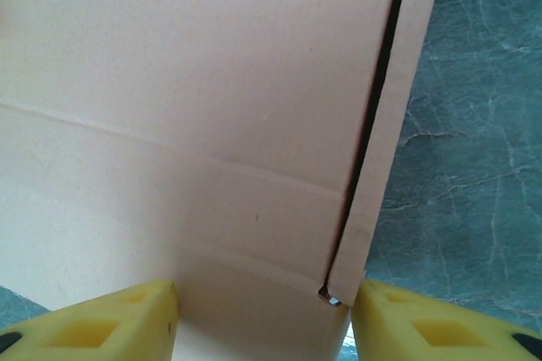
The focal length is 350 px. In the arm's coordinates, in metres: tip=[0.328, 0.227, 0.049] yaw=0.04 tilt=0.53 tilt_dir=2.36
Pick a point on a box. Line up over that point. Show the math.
Box: at (186, 112)
Going straight down, the gripper lands at: (265, 296)
Gap right in the image ≈ -0.021 m
Gap up in the image ≈ 0.049 m
Image right, in the arm's axes = (cos(yaw), sin(yaw)) = (cos(0.04), sin(0.04)) = (0.999, 0.040)
Image up, in the arm's axes = (-sin(yaw), cos(yaw)) = (-0.040, 0.999)
Move = gap right × image right + gap up × image up = -0.021 × (0.999, 0.040) + 0.049 × (-0.040, 0.999) = (-0.023, 0.048) m
Target = tip + move = (0.328, 0.227) + (-0.023, 0.048) = (0.305, 0.275) m
Length of the move = √((-0.023)² + 0.048²) = 0.053 m
Lined up to begin with (within 0.02 m)? 0.053 ≥ 0.02, so no
